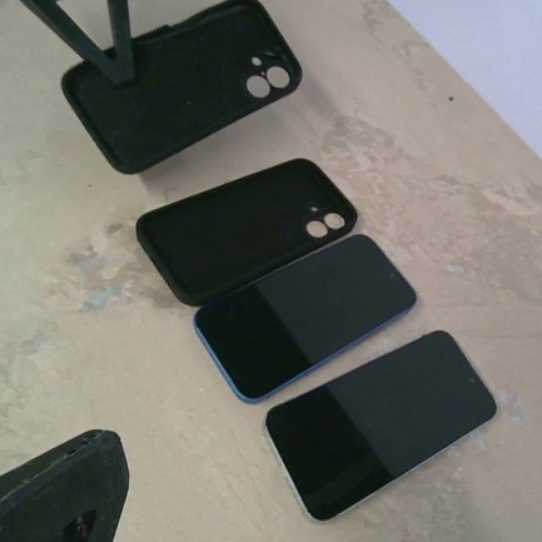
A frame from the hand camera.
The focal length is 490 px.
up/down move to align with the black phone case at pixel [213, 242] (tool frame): down: 4.6 cm
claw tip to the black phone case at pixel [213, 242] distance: 26.6 cm
